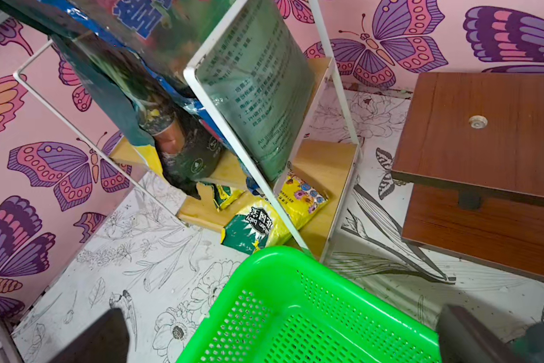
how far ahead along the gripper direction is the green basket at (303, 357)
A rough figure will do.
about 0.20 m
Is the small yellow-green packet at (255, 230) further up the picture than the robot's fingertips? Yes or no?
yes
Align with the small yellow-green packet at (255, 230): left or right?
left
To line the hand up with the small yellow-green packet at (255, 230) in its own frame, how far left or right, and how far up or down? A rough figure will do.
left: 0.05 m, down: 0.24 m
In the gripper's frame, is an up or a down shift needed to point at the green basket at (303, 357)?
down
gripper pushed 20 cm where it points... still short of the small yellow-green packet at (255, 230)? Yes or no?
yes
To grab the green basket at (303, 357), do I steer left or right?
right
